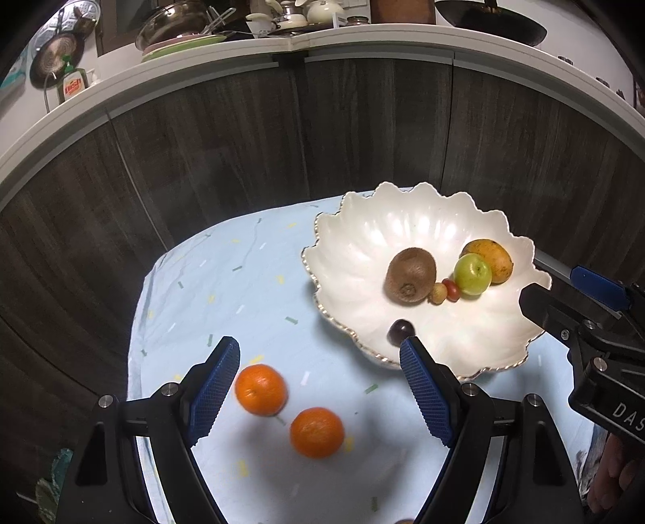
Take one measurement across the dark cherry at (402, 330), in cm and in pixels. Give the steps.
Real size ≈ 2.8 cm
Edges: (388, 341), (411, 323)
Size in pixels = √((411 - 388)² + (341 - 323)²) = 29 px
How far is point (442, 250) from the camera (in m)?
0.320
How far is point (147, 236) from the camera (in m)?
0.400
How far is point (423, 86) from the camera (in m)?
0.338
